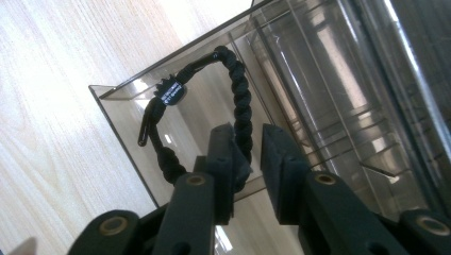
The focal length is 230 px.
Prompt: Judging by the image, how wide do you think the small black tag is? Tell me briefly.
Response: Around 0.4 inches, I'd say.

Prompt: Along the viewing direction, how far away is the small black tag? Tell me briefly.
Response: Around 3.7 inches.

